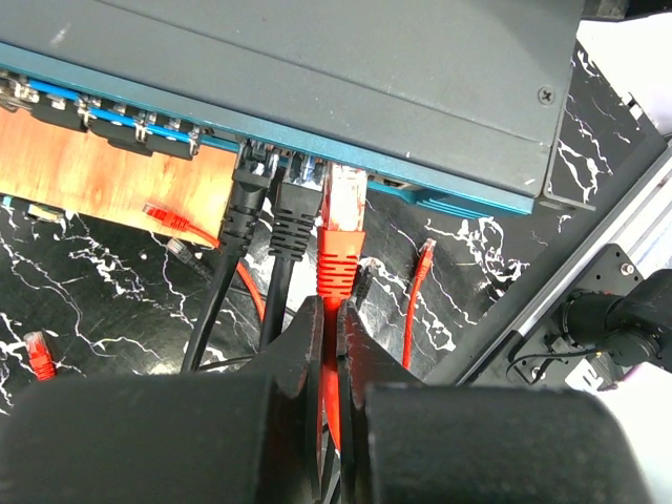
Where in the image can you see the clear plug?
[344,200]

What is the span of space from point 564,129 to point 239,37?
49.7cm

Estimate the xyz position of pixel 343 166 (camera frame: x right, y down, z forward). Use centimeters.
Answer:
(0.2, -2.7, 12.5)

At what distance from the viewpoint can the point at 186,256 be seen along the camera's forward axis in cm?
38.3

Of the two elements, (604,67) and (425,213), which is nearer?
(425,213)

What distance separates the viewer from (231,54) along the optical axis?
0.10 m

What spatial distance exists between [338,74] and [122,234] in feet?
1.10

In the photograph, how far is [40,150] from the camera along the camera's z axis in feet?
1.15

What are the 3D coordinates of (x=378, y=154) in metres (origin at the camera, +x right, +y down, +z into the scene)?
(0.011, -0.028, 0.113)

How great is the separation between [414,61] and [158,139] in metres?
0.07

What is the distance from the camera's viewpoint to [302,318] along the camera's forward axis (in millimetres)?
118

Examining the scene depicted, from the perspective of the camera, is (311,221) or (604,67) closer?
(311,221)

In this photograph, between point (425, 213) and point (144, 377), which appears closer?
point (144, 377)

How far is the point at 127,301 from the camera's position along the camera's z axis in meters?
0.38

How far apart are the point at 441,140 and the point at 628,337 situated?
0.36 m

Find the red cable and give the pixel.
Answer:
(330, 362)

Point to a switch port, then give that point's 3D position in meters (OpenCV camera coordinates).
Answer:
(308, 168), at (-0.009, -0.025, 0.120)

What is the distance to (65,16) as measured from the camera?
9.5 centimetres

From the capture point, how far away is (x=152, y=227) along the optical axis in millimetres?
373

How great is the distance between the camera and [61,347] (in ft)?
1.19
